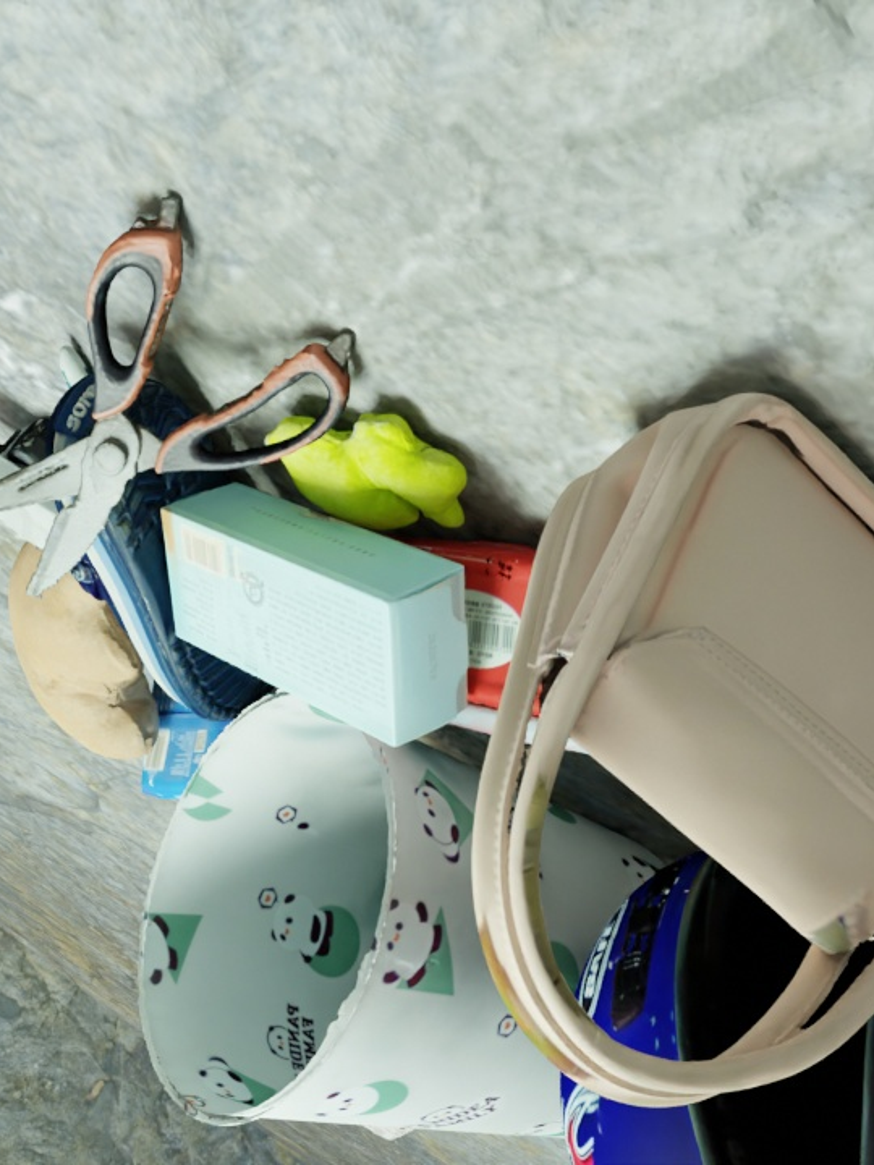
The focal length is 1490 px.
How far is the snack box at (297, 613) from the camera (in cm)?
71.8
